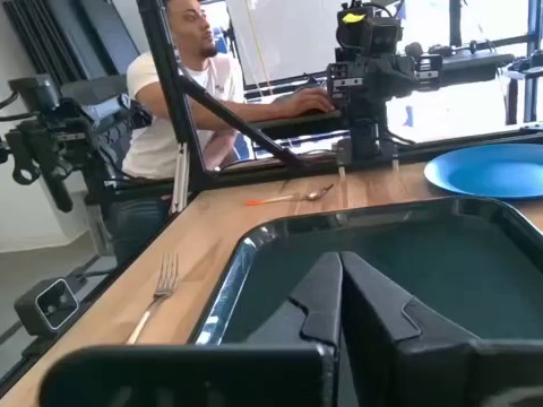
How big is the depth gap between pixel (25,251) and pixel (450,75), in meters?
1.86 m

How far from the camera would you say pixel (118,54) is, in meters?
2.84 m

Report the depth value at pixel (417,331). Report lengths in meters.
0.06 m

